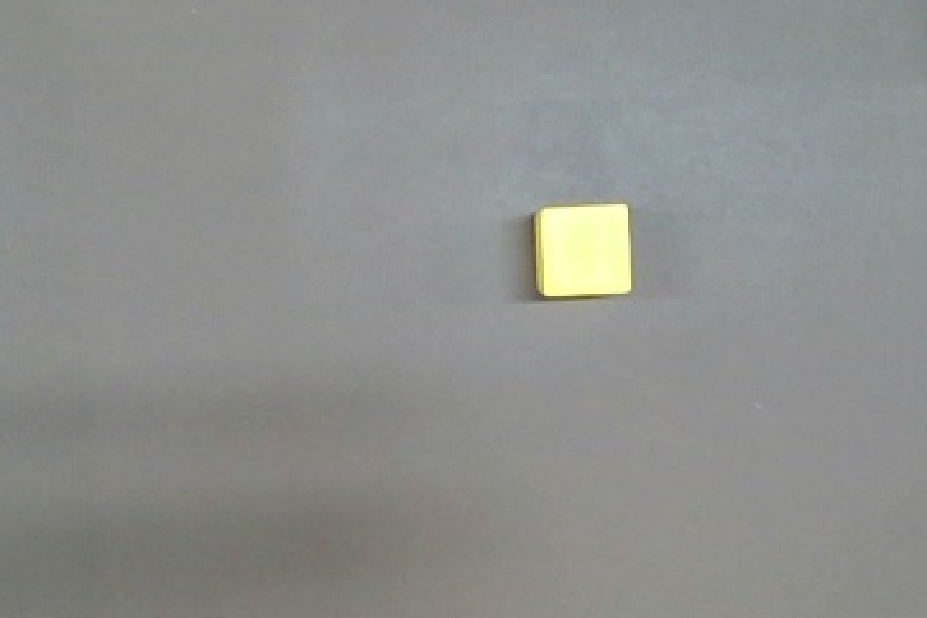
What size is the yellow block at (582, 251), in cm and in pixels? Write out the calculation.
True span ≈ 5.1 cm
Edge pixels: (538, 253), (630, 249)
Span in the image = √((630 - 538)² + (253 - 249)²) = 92 px
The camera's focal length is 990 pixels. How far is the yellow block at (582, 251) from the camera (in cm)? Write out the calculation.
Depth = focal length × true span / span in the image = 990 × 5.1 / 92 = 54.9 cm
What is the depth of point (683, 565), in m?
0.614
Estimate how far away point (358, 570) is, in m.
0.617
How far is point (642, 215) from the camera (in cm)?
59.2
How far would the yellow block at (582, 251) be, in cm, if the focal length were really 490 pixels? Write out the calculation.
Depth = focal length × true span / span in the image = 490 × 5.1 / 92 = 27.2 cm
